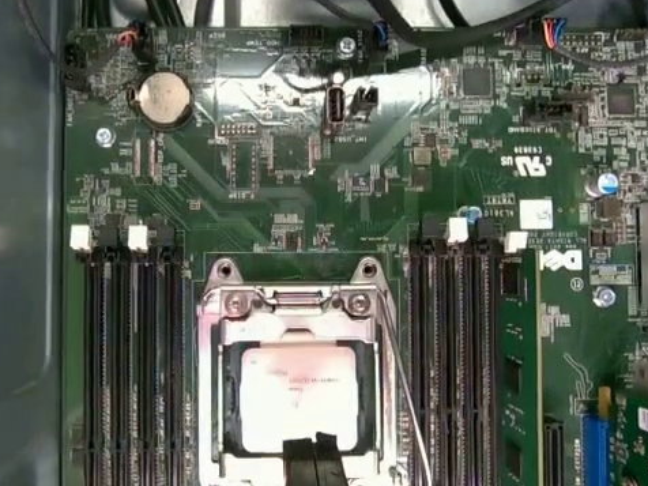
Operator: Identify the one closer to the camera: pixel (x=526, y=429) or pixel (x=601, y=369).
Robot: Pixel (x=526, y=429)
Operator: What's the depth of the metal-framed socket located at (x=290, y=306) in this frame?
Robot: 0.203 meters
Operator: Find the depth of the cpu located at (x=300, y=388).
Robot: 0.200 meters
